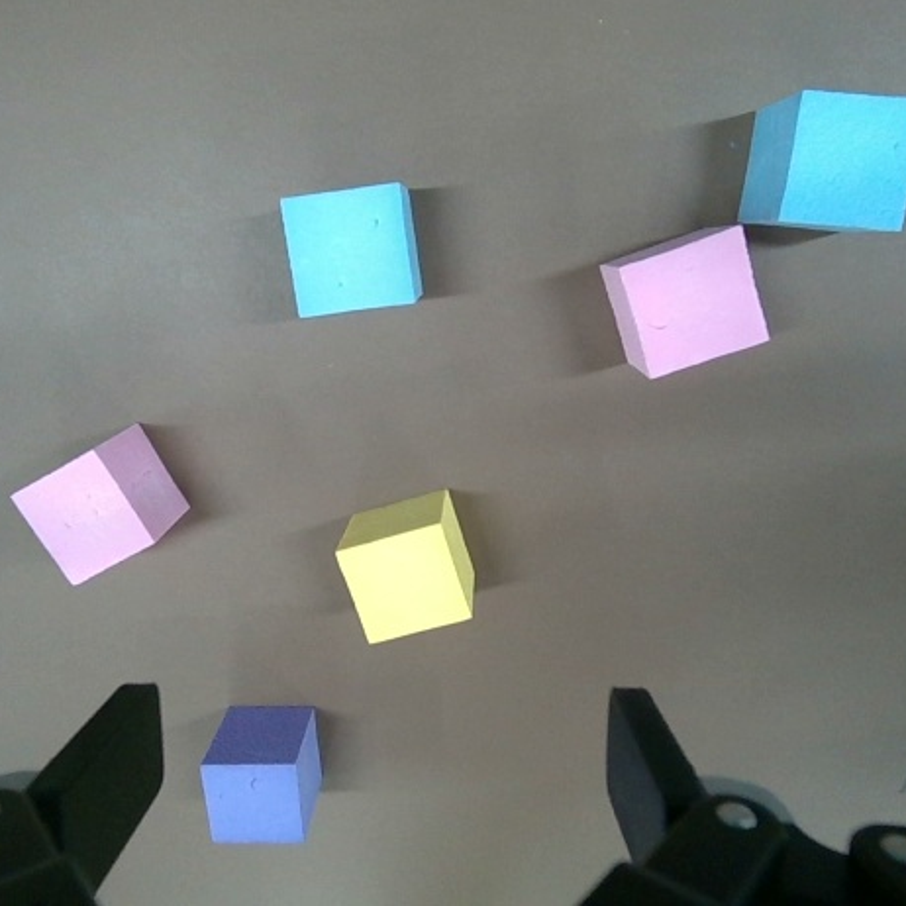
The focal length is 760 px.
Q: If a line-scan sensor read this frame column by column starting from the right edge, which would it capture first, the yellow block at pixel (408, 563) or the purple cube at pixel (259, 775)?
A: The yellow block
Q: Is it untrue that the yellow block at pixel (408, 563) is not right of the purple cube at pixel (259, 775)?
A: Yes
